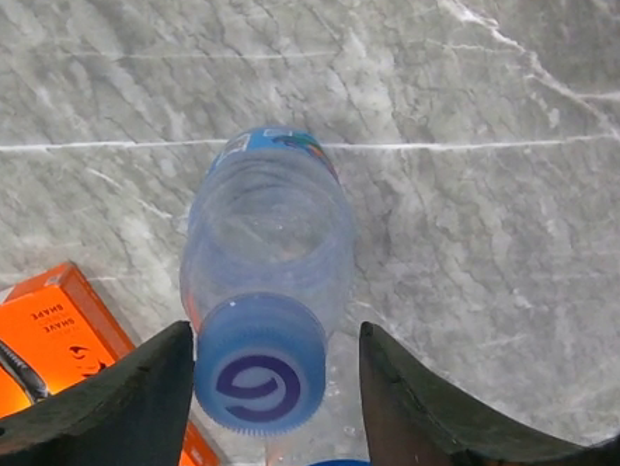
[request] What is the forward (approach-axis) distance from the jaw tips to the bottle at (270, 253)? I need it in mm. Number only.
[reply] 27
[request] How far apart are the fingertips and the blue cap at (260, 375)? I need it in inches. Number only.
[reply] 1.0
